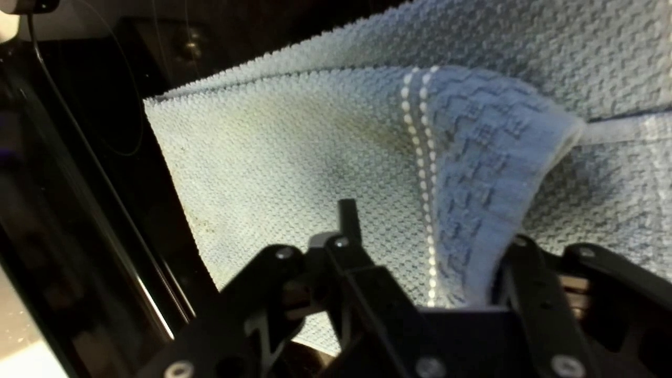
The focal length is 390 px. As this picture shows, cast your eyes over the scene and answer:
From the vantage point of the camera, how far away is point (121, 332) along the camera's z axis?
0.46m

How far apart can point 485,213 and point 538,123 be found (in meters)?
0.04

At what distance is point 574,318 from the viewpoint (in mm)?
86

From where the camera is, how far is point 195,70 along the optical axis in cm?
29.0

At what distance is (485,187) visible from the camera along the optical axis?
13.9 cm

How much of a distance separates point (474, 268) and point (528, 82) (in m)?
0.07

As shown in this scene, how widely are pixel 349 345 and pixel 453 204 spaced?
0.274 ft

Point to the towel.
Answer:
[283,157]

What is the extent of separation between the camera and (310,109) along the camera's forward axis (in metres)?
0.21

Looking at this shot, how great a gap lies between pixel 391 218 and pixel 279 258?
98mm

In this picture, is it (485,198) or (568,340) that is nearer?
(568,340)

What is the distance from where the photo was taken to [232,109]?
246 millimetres

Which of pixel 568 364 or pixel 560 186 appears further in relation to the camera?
pixel 560 186

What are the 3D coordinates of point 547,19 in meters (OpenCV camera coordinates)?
(0.074, -0.060, 0.136)

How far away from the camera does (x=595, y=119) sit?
14.0 cm

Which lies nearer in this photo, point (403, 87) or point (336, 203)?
point (403, 87)

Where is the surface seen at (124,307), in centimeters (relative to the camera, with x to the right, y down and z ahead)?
(-25.8, 14.2, 46.4)

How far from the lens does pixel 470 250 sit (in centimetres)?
14.6
